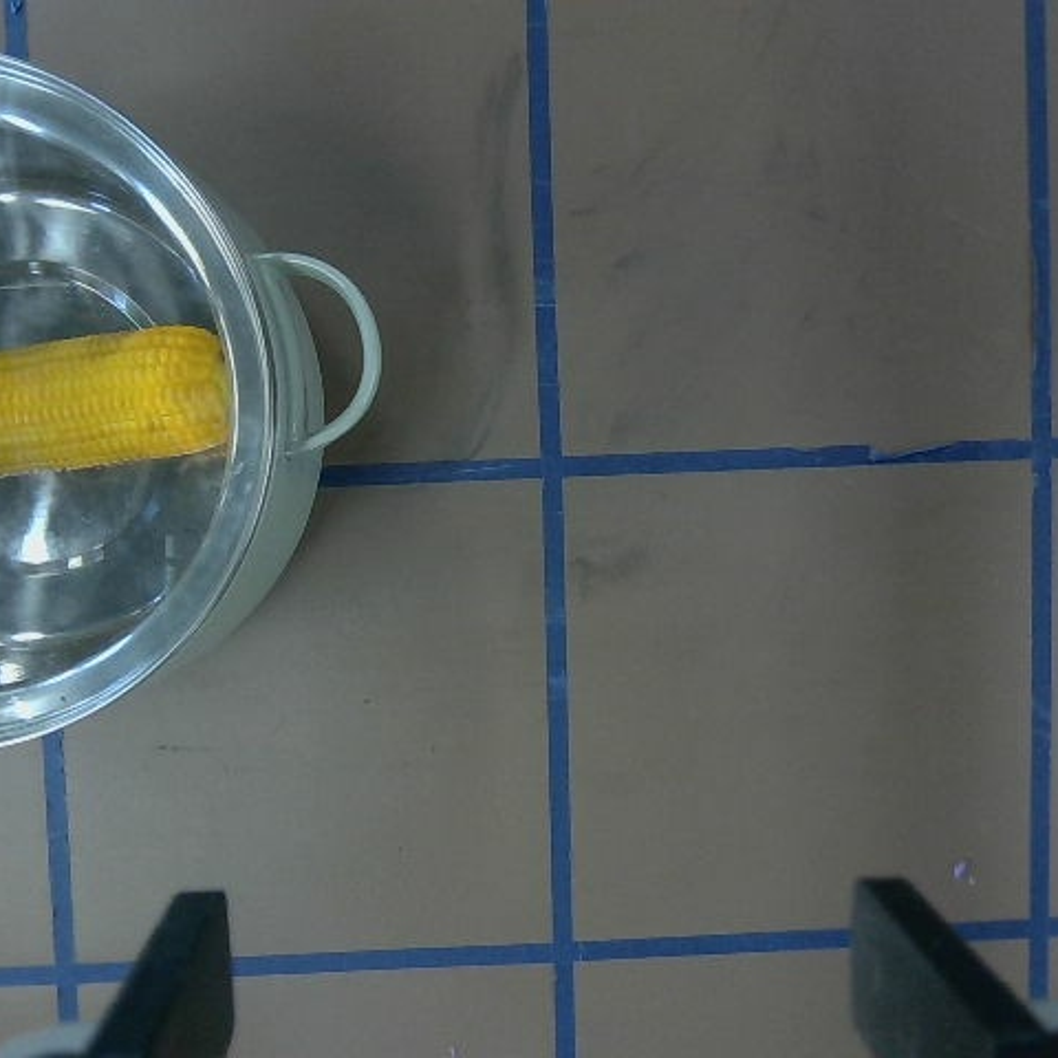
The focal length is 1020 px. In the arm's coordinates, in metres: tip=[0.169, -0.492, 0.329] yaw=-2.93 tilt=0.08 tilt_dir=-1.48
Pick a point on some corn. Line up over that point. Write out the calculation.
Corn: at (139, 395)
Where the gripper would land: (478, 641)
Offset right in the picture ~ -0.129 m
Offset up in the picture ~ 0.110 m
Picture right, in the arm's axes = (cos(yaw), sin(yaw)) = (cos(-2.93), sin(-2.93)) = (-0.978, -0.210)
Picture up, in the arm's axes = (-sin(yaw), cos(yaw)) = (0.210, -0.978)
Move = offset right * picture right + offset up * picture up = -0.129 * (-0.978, -0.210) + 0.110 * (0.210, -0.978) = (0.149, -0.080) m
New position = tip + move = (0.169, -0.492) + (0.149, -0.080) = (0.318, -0.572) m
Length of the move = sqrt(0.149**2 + (-0.080)**2) = 0.169 m
Lined up before the move (within 0.02 m)? 0.169 >= 0.02, so no
